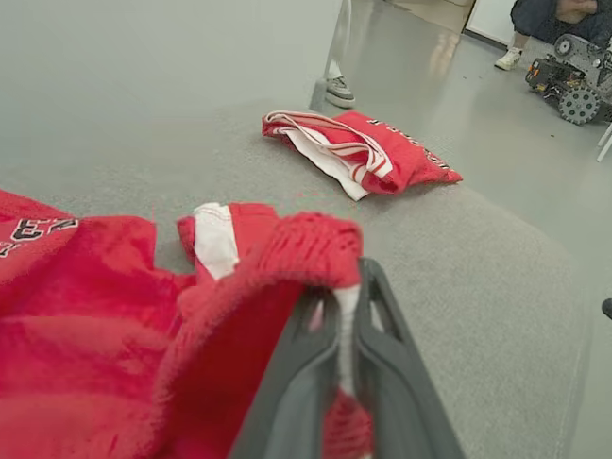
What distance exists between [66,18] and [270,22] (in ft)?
1.404

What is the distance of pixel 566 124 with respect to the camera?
249.3cm

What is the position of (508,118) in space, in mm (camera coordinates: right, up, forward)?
(1049, 575, 2333)

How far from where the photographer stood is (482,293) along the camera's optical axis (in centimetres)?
40.6

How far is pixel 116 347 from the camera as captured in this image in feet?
0.720

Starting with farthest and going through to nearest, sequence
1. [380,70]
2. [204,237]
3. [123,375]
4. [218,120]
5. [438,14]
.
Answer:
[438,14] > [380,70] > [218,120] > [204,237] > [123,375]

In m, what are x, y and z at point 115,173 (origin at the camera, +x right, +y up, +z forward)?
(-0.160, 0.048, 0.401)

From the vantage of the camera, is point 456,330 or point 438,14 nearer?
point 456,330

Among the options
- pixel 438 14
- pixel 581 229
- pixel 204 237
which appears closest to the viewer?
pixel 204 237

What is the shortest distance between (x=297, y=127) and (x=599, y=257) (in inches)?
53.79

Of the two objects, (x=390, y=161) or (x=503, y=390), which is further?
(x=390, y=161)

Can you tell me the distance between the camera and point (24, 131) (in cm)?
69.0

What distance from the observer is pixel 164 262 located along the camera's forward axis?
0.322 meters

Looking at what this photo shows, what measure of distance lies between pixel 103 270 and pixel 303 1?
35.90 inches

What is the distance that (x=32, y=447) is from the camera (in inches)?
7.06

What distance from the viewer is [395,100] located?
2.133 metres

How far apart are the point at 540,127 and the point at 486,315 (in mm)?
2340

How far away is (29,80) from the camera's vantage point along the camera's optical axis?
65.9cm

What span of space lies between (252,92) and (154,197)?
0.710 metres

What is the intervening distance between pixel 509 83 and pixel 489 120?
2.796ft

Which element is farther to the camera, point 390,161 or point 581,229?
point 581,229

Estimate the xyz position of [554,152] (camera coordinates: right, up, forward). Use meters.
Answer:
(1.181, 0.367, 2.117)

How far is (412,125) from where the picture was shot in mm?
1963
